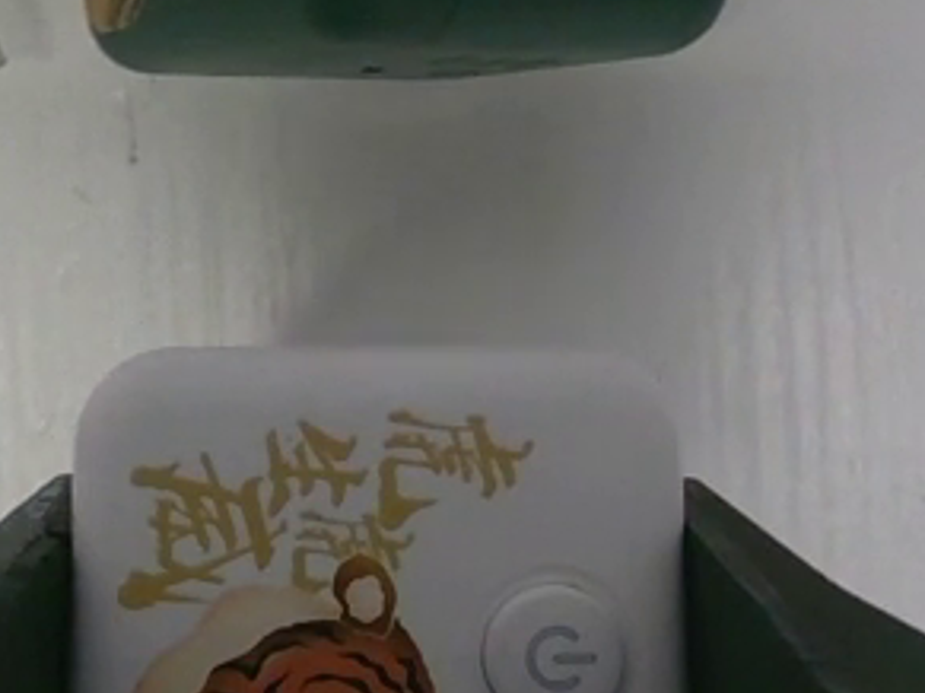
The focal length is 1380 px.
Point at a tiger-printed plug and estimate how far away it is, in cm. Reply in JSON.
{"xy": [373, 522], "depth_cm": 11.6}
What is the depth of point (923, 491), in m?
0.20
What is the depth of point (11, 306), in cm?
21.3
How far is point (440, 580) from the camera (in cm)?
11.5
